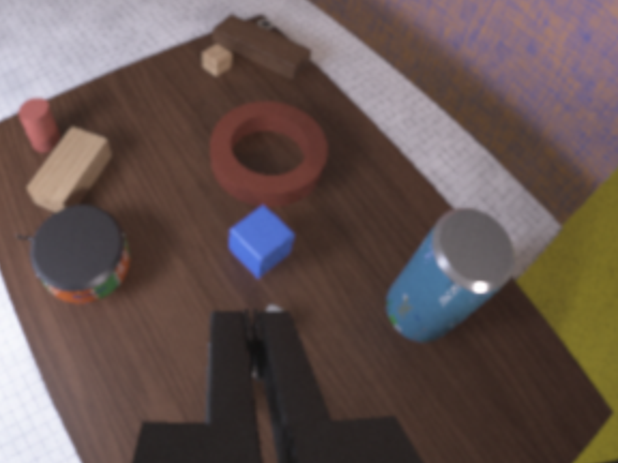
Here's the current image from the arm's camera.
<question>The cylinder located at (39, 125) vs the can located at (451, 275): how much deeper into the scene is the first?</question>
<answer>~10.5 cm</answer>
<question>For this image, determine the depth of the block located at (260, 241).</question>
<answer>~41.6 cm</answer>
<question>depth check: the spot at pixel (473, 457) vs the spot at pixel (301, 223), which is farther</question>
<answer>The spot at pixel (301, 223)</answer>
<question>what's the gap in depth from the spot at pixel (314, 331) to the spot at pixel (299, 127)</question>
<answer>~7.5 cm</answer>
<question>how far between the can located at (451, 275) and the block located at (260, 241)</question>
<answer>~16.2 cm</answer>
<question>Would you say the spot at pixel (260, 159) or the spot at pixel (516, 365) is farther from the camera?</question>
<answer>The spot at pixel (260, 159)</answer>
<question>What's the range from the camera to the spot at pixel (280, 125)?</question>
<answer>~51.4 cm</answer>
